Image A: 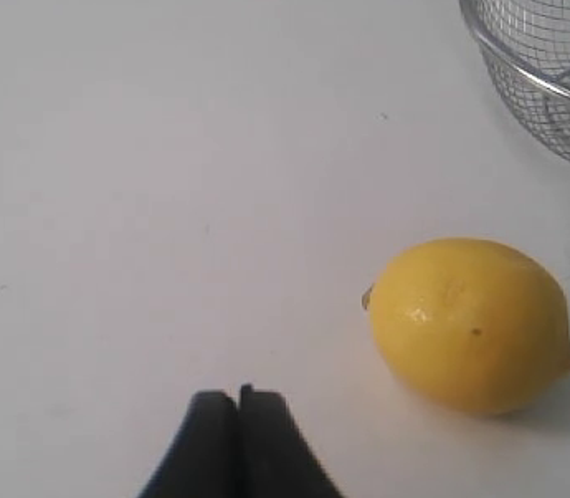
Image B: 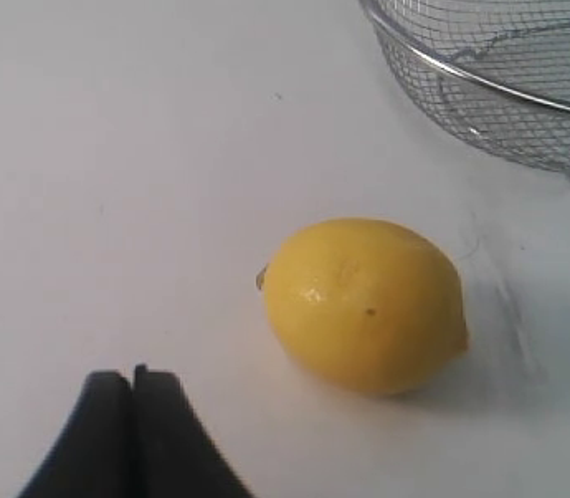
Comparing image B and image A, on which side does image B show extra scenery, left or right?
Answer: right
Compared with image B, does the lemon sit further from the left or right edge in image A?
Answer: left
